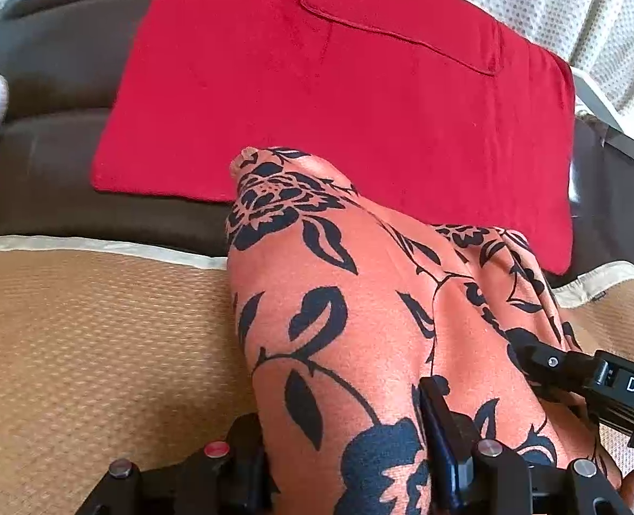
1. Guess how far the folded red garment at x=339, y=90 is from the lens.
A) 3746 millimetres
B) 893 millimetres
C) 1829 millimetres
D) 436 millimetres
D
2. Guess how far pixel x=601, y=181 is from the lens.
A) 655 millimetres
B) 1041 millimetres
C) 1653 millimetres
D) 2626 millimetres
A
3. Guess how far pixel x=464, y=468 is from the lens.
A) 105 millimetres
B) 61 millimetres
B
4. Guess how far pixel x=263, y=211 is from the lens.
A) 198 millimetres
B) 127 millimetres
B
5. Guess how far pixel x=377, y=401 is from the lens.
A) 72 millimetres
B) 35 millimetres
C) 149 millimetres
A
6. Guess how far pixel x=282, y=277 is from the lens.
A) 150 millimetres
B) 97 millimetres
B
